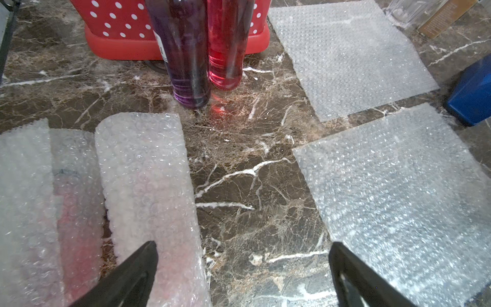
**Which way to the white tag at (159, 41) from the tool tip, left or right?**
Left, I think.

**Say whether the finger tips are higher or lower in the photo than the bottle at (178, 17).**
The finger tips are lower in the photo.

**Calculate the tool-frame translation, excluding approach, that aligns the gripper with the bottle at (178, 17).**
To line the gripper up with the bottle at (178, 17) in its own frame, it should move 5.5 cm to the left and 11.9 cm up.

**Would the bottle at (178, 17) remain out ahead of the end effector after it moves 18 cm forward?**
No.

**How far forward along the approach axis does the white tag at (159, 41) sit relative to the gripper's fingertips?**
The white tag at (159, 41) is 13.1 cm ahead.

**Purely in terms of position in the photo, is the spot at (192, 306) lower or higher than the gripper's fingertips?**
In the photo, the spot at (192, 306) appears lower than the gripper's fingertips.

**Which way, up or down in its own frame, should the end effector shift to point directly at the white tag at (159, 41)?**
To aim directly at the white tag at (159, 41), the end effector must shift, in its own frame, up.

